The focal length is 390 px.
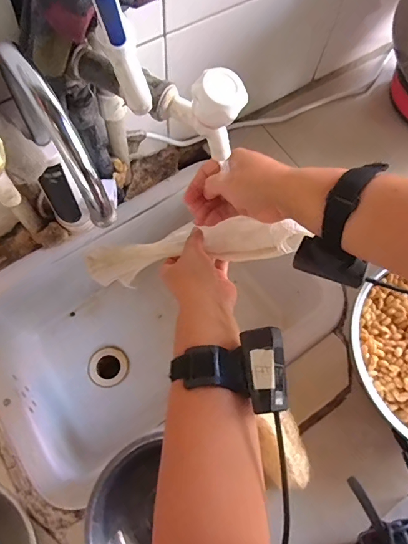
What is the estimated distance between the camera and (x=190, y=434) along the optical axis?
0.305m

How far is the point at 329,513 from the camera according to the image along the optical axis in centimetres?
50.6

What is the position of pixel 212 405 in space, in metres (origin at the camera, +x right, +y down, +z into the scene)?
(0.007, 0.108, 0.319)

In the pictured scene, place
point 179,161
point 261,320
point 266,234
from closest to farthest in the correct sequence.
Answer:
point 266,234
point 179,161
point 261,320

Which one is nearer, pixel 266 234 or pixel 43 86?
pixel 43 86

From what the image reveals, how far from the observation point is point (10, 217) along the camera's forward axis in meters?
0.565

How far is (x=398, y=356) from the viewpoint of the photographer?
499mm

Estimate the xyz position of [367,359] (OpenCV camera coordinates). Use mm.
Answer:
(207, 111, 500)

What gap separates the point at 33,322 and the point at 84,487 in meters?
0.304

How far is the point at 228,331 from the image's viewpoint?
1.208ft

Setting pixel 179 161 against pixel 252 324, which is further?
pixel 252 324

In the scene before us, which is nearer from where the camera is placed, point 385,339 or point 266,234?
point 266,234

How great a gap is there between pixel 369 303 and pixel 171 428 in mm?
328

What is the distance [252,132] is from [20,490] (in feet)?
2.091

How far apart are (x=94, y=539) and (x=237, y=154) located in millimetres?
437

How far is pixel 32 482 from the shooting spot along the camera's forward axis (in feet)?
1.555

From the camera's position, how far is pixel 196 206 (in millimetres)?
448

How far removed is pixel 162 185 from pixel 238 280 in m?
0.240

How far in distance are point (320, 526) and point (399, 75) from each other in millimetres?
699

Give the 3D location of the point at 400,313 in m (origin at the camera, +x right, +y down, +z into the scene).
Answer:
(0.261, 0.055, 0.525)

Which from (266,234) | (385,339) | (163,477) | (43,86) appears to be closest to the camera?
(43,86)

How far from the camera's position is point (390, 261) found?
1.095 feet

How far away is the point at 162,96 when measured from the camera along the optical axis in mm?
335
